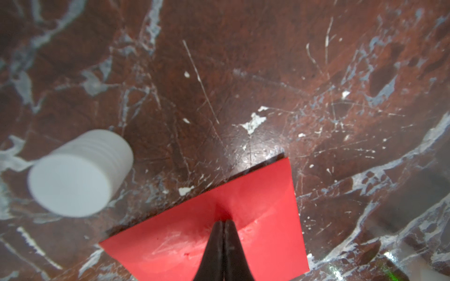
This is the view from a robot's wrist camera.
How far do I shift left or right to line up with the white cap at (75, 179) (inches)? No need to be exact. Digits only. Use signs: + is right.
-2
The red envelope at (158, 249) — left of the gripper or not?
Yes
